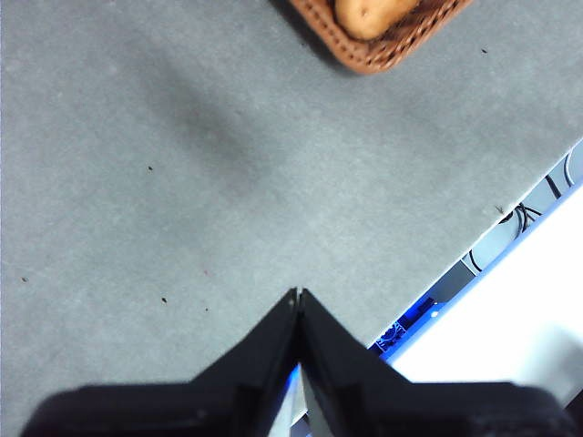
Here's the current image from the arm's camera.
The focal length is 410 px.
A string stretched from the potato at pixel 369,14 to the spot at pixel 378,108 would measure 8 cm.
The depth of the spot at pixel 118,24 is 41 cm.
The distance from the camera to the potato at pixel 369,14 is 38 cm.
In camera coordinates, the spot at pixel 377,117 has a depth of 40 cm.
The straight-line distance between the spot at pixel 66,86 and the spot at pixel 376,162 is 31 cm.
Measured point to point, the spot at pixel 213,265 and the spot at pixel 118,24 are 26 cm apart.
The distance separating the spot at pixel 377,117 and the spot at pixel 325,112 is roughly 5 cm.
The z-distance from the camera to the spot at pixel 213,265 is 38 cm.
